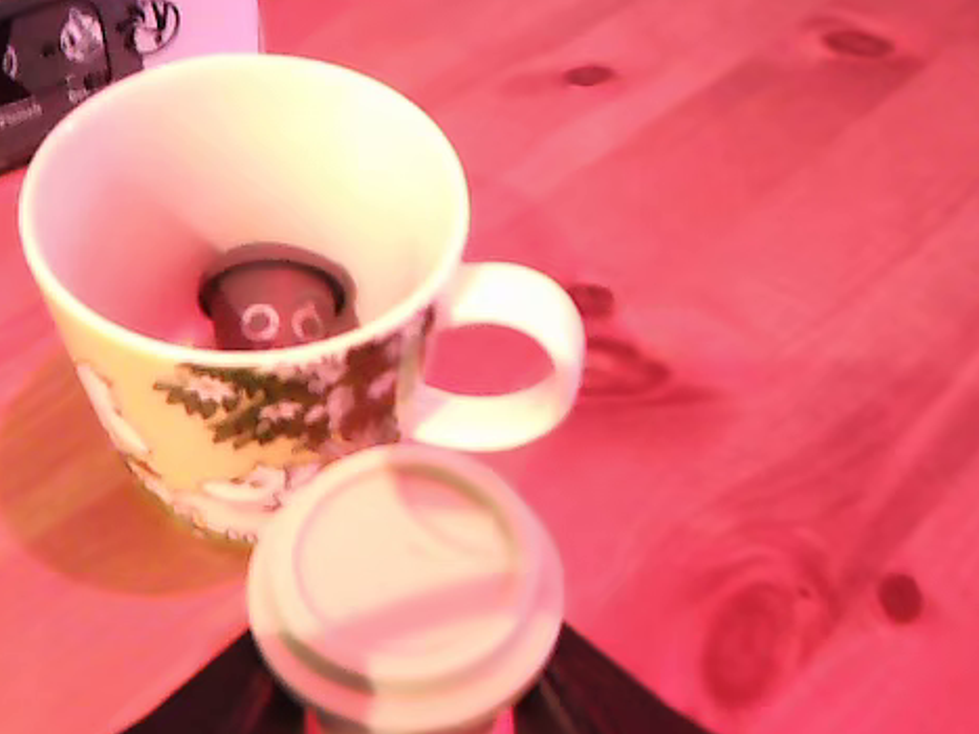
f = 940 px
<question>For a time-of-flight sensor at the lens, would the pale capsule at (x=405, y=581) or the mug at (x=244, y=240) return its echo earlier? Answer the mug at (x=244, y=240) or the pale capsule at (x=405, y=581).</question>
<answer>The pale capsule.</answer>
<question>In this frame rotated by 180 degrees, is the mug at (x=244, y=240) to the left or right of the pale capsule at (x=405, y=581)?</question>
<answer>Right.</answer>
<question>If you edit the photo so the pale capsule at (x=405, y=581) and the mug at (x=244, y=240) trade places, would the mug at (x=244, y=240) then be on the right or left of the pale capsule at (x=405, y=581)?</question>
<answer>Right.</answer>
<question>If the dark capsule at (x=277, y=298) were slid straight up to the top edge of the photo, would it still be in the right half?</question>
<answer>No.</answer>
